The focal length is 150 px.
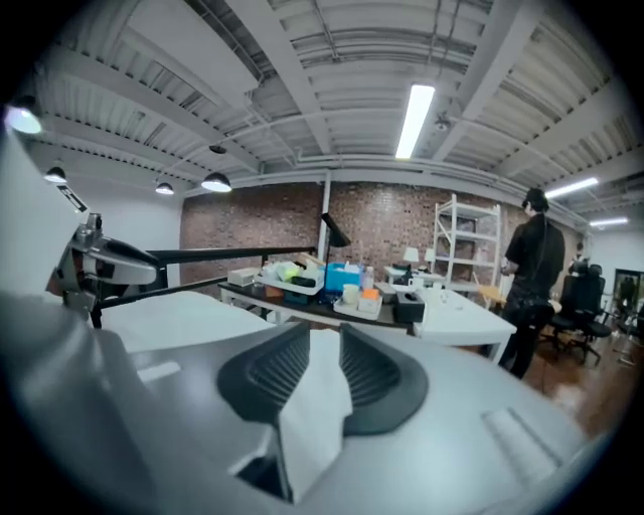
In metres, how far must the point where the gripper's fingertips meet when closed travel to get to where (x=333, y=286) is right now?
0.944

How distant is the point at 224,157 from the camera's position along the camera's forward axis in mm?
2934

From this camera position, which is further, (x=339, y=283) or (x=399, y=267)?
(x=399, y=267)

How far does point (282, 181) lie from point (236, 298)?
3015 mm

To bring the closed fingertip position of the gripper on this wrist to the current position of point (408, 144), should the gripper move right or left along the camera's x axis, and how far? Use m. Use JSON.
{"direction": "right", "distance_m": 1.018}

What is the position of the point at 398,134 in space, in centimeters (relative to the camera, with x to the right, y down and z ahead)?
(121.0, -186.5, 193.9)

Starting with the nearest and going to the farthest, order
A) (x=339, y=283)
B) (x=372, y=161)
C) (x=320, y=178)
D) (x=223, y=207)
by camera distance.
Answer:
1. (x=339, y=283)
2. (x=372, y=161)
3. (x=320, y=178)
4. (x=223, y=207)

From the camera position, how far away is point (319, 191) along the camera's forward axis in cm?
302.9

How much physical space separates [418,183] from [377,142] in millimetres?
1076

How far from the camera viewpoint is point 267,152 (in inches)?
112.74

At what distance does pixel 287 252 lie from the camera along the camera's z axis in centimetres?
198.3

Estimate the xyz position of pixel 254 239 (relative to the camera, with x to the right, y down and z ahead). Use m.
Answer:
(-1.679, -0.242, 3.450)

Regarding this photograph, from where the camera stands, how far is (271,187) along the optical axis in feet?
10.904

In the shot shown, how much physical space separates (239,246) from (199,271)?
207.9 centimetres

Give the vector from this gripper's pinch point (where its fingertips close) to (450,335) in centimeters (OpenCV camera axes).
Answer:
(55.7, 32.0, 38.6)

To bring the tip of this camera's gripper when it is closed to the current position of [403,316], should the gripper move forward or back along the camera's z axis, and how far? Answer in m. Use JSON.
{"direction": "forward", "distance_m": 0.507}

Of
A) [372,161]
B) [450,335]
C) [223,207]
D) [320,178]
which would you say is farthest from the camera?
[223,207]

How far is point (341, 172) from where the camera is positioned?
9.383 ft

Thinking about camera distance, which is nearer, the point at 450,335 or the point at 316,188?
the point at 450,335

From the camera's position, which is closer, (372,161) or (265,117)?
(265,117)

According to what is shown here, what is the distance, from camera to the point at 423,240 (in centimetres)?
250.5

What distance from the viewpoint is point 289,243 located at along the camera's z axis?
3.209 meters

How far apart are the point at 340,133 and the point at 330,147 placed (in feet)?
0.977

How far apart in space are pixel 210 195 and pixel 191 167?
1053 mm

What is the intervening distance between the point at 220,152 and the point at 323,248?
96.53 inches

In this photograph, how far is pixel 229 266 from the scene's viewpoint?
12.059 feet

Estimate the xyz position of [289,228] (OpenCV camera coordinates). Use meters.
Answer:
(-0.746, -0.457, 3.206)
